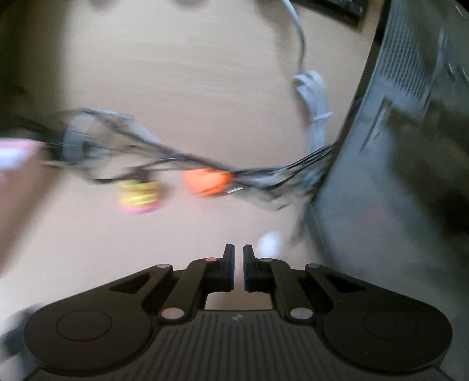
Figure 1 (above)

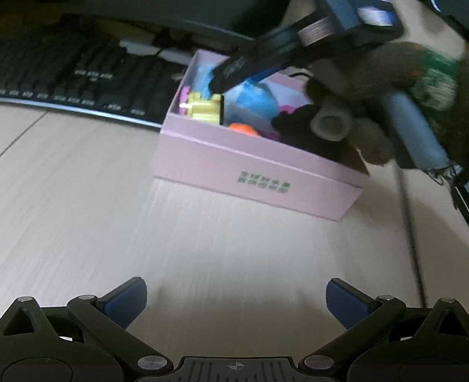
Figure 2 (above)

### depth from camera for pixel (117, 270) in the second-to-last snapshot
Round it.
It's 0.17 metres away.

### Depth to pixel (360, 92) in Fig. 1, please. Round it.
Estimated at 0.20 metres.

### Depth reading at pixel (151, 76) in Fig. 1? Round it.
Looks like 0.27 metres.

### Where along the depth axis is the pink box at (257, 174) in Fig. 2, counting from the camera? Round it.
I'd estimate 0.25 metres.

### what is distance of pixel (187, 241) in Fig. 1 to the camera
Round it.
Estimated at 0.22 metres.

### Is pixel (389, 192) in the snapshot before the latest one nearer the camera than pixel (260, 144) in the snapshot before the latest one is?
Yes

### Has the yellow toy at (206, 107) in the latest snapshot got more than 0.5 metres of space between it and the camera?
No

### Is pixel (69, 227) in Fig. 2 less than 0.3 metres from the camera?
Yes

